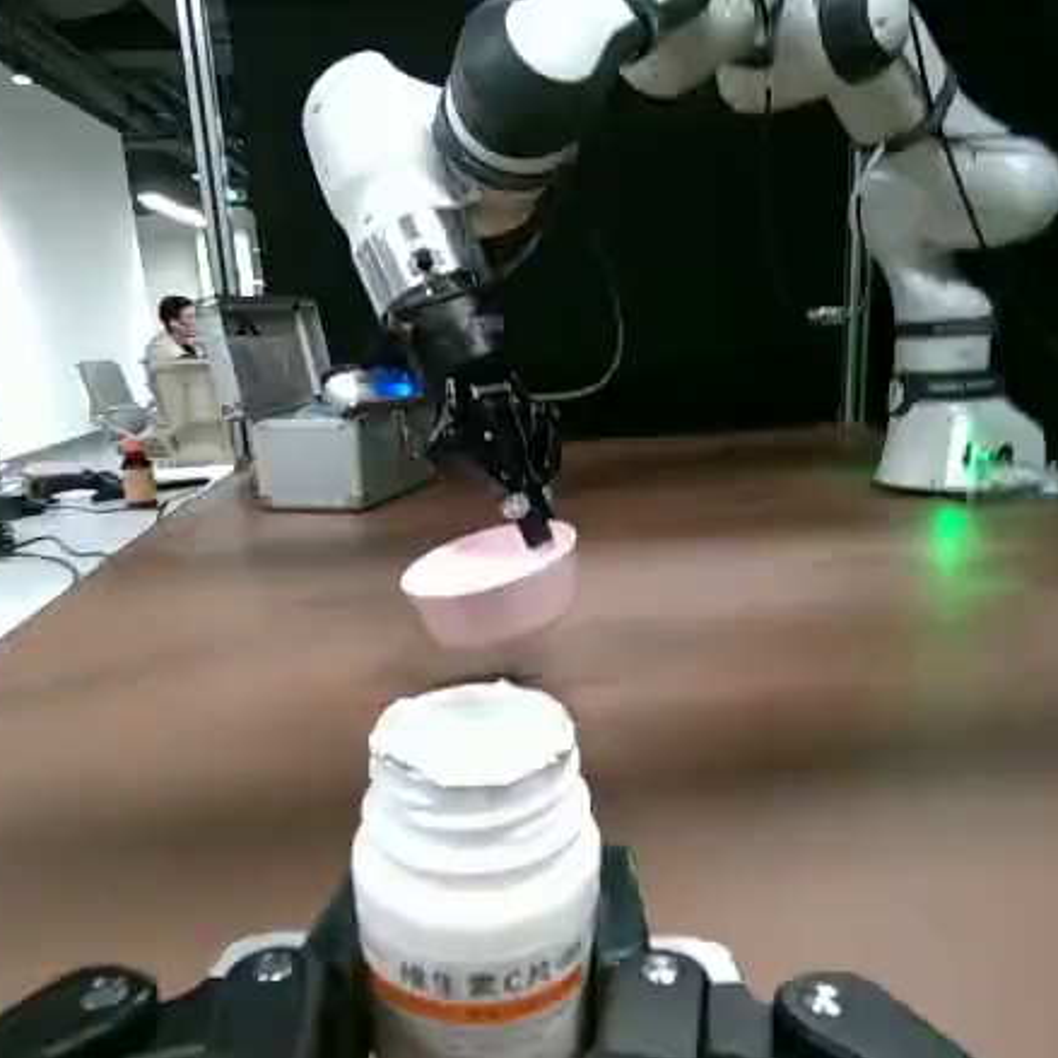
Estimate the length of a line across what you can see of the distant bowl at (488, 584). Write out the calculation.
Physical span ~ 11.3 cm
Edge pixels: (417, 612), (575, 559)
Span in pixels = sqrt((575 - 417)**2 + (612 - 559)**2) = 167 px
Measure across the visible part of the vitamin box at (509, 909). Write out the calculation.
Physical span ~ 3.1 cm
Edge pixels: (355, 909), (596, 909)
Span in pixels = 596 - 355 = 241 px
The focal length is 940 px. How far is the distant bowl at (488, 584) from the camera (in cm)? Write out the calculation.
Distance = focal length * physical span / span in pixels = 940 * 11.3 / 167 = 63.6 cm
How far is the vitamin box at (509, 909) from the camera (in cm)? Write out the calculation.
Distance = focal length * physical span / span in pixels = 940 * 3.1 / 241 = 12.1 cm
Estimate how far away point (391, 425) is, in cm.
126.2
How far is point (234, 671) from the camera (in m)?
0.66
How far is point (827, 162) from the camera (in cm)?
167.0
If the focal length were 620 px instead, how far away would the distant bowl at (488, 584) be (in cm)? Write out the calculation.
Distance = focal length * physical span / span in pixels = 620 * 11.3 / 167 = 42.0 cm
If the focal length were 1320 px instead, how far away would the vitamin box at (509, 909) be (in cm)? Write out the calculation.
Distance = focal length * physical span / span in pixels = 1320 * 3.1 / 241 = 17.0 cm
